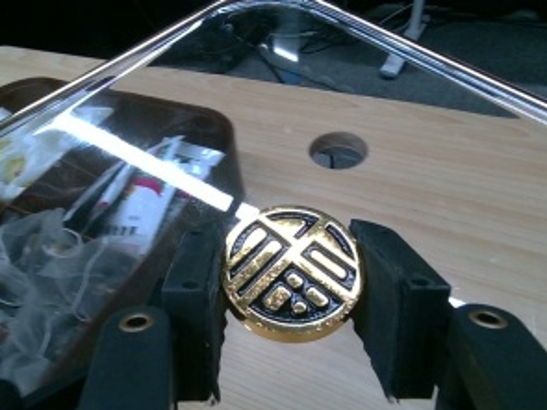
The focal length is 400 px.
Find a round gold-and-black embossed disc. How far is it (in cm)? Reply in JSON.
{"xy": [292, 262], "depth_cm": 9.2}
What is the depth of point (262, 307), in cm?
8.8
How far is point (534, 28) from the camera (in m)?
1.688
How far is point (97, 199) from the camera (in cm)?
27.1
